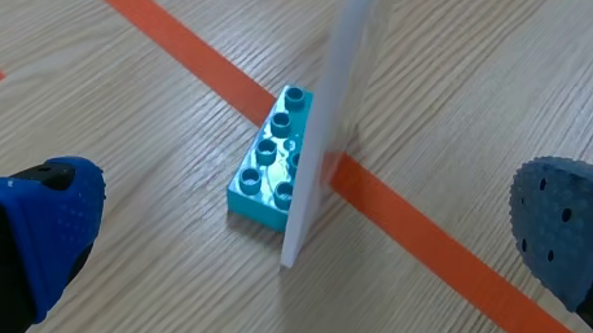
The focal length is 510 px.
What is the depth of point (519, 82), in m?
0.28
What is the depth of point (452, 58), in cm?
28.8
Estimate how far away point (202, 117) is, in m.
0.26
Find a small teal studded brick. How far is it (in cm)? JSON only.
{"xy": [259, 191], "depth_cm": 21.8}
